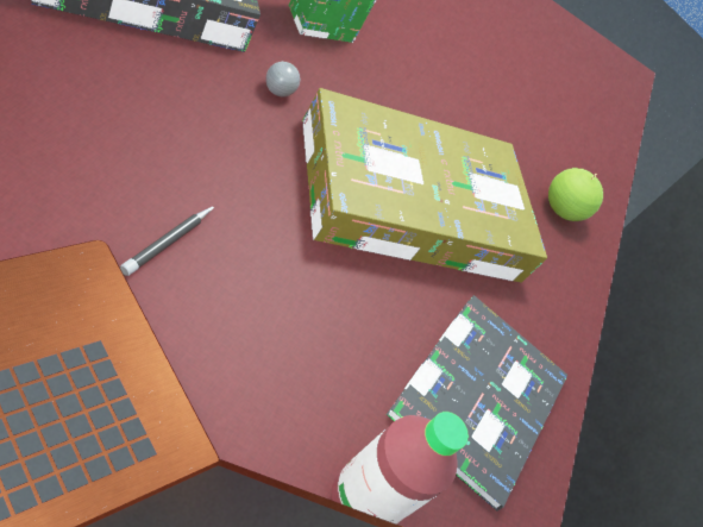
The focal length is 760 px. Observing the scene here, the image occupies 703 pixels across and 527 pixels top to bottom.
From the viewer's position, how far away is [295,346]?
74.3cm

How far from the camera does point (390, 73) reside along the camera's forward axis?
1.09 m

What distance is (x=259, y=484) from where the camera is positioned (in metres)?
0.56

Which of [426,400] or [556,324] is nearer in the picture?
[426,400]

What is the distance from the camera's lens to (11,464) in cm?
55.7

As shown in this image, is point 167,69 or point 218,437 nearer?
point 218,437

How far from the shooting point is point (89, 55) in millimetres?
853

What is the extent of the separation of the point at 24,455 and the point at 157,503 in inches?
4.17

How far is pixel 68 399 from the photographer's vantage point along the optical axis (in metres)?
0.60

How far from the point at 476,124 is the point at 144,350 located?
0.65 metres

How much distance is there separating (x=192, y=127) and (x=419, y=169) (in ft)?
0.88

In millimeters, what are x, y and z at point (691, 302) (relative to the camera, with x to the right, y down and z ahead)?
(561, 65, 1245)

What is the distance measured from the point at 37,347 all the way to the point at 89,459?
10.4 cm

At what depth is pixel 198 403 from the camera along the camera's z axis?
66.3 centimetres

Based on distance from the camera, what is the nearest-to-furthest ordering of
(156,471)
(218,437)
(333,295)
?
(156,471), (218,437), (333,295)

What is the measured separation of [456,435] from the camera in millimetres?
573

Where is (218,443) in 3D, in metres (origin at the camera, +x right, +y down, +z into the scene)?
(-0.115, 0.155, 0.650)
